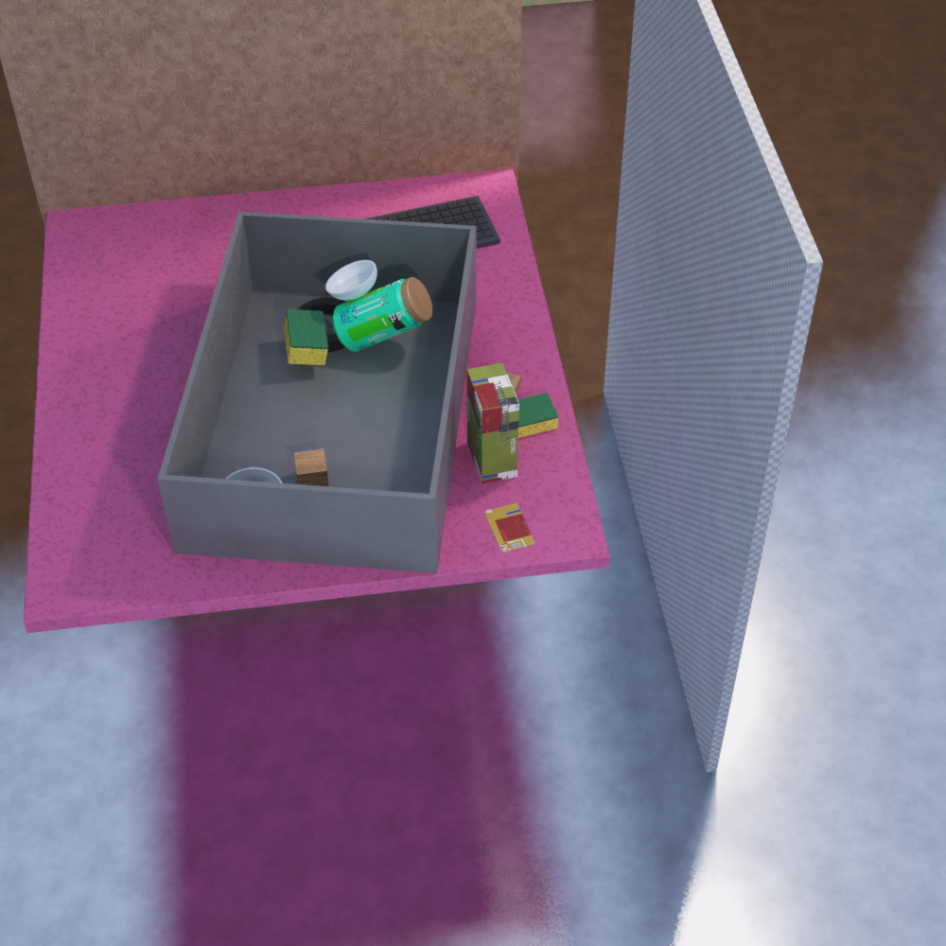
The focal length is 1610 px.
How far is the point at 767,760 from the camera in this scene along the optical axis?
2953mm

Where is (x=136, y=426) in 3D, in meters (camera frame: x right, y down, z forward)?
(-0.544, -0.076, 2.614)

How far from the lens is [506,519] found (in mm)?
2479

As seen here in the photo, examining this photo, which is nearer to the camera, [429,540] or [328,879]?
[429,540]

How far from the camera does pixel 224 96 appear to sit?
2.845m

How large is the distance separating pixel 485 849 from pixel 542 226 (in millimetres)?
1694

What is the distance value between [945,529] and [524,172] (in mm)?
1443

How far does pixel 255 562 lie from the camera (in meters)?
2.427

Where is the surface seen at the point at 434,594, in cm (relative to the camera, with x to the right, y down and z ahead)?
(-7.6, 24.1, 320.7)

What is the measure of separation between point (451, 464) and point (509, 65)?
31.53 inches

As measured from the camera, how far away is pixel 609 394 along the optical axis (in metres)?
3.503

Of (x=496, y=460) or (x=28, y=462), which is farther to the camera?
(x=28, y=462)

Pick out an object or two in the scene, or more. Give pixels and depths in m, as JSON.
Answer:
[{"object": "box", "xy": [492, 422], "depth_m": 2.429}]

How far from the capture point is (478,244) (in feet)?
9.488

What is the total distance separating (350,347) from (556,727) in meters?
0.837

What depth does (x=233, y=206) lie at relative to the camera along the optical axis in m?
2.981

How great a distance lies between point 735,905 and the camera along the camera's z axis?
9.064 ft

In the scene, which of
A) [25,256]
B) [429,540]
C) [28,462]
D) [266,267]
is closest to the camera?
[429,540]
